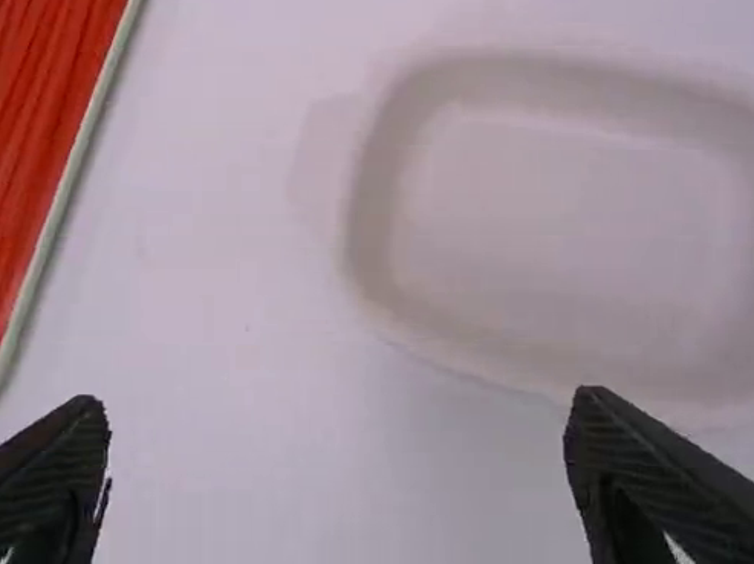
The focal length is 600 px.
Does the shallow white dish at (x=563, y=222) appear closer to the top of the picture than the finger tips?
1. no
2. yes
2. yes

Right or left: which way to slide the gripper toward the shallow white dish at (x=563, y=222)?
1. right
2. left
1. right

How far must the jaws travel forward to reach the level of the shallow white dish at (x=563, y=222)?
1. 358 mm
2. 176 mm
2. 176 mm

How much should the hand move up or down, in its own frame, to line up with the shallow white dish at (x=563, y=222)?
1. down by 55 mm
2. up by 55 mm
1. down by 55 mm

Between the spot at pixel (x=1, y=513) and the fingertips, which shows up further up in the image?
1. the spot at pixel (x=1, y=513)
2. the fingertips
2. the fingertips

